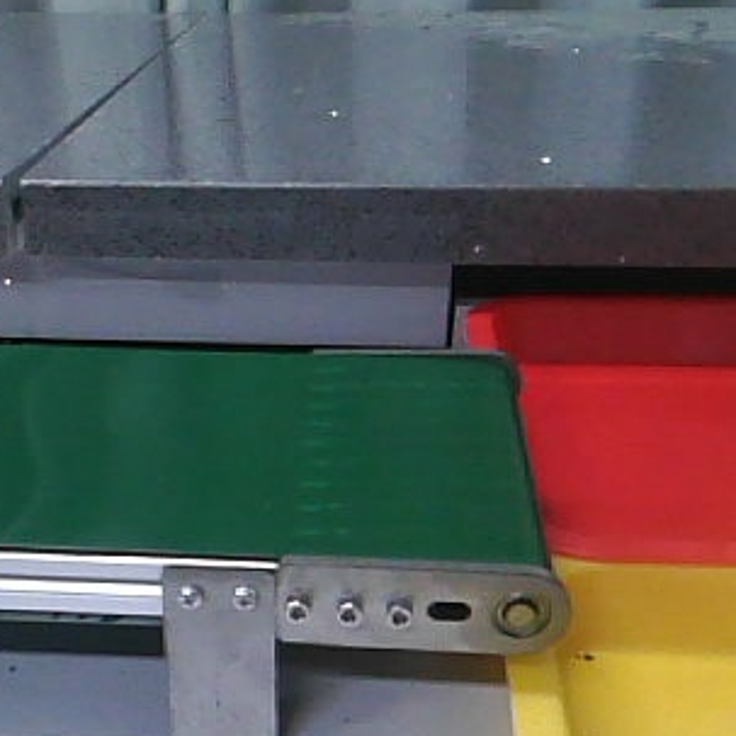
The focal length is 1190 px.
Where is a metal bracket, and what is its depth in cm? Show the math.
Position in the image: (222, 640)
Opposite edges: (169, 660), (276, 658)
Span in the image = sqrt((276 - 169)**2 + (660 - 658)**2) = 107 px
Real span ~ 3.2 cm
Distance from the camera = focal length * real span / span in the image = 1190 * 3.2 / 107 = 35.6 cm
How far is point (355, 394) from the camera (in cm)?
43.3
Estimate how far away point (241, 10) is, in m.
1.152
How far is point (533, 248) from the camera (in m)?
0.581
